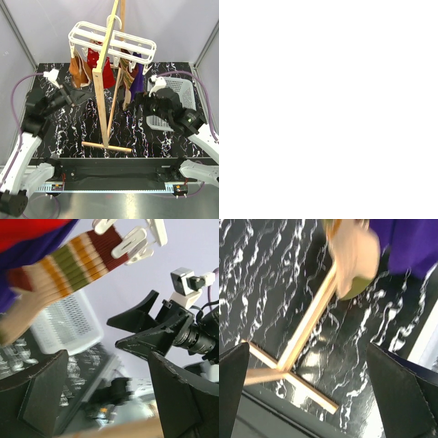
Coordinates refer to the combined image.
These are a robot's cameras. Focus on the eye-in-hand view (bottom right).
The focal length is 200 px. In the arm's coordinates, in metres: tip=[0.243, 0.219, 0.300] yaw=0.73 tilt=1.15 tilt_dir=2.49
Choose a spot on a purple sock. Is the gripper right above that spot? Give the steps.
Purple sock: at (415, 231)
Going straight down, the gripper lands at: (361, 362)
Gap right in the image ~ 0.105 m
Gap up in the image ~ 0.167 m
Image right, in the arm's axes = (cos(yaw), sin(yaw)) = (cos(0.73), sin(0.73)) = (0.745, 0.667)
Image up, in the arm's axes = (-sin(yaw), cos(yaw)) = (-0.667, 0.745)
Move = gap right * image right + gap up * image up = 0.105 * (0.745, 0.667) + 0.167 * (-0.667, 0.745) = (-0.033, 0.194) m
New position = tip + move = (0.243, 0.219) + (-0.033, 0.194) = (0.210, 0.413) m
Length of the move = sqrt((-0.033)**2 + 0.194**2) = 0.197 m
Lined up (within 0.02 m)? 0.197 >= 0.02, so no
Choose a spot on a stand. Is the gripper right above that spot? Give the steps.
Stand: at (305, 329)
Going straight down, the gripper lands at: (361, 362)
Gap right in the image ~ -0.110 m
Gap up in the image ~ 0.070 m
Image right, in the arm's axes = (cos(yaw), sin(yaw)) = (cos(0.73), sin(0.73)) = (0.745, 0.667)
Image up, in the arm's axes = (-sin(yaw), cos(yaw)) = (-0.667, 0.745)
Move = gap right * image right + gap up * image up = -0.110 * (0.745, 0.667) + 0.070 * (-0.667, 0.745) = (-0.129, -0.021) m
New position = tip + move = (0.243, 0.219) + (-0.129, -0.021) = (0.114, 0.198) m
Length of the move = sqrt((-0.129)**2 + (-0.021)**2) = 0.131 m
Lined up (within 0.02 m)? 0.131 >= 0.02, so no
